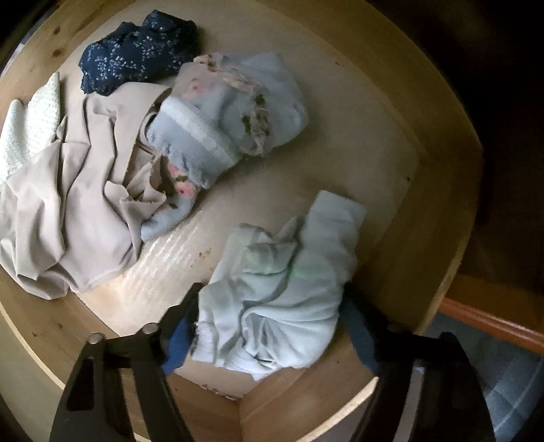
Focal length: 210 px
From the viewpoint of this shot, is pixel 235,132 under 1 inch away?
no
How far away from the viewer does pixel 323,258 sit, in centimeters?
10.5 centimeters
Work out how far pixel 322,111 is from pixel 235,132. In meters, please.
0.081 meters
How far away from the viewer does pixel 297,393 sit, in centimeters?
11.3 centimeters
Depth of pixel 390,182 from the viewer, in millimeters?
150 millimeters
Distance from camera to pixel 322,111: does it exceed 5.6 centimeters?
yes
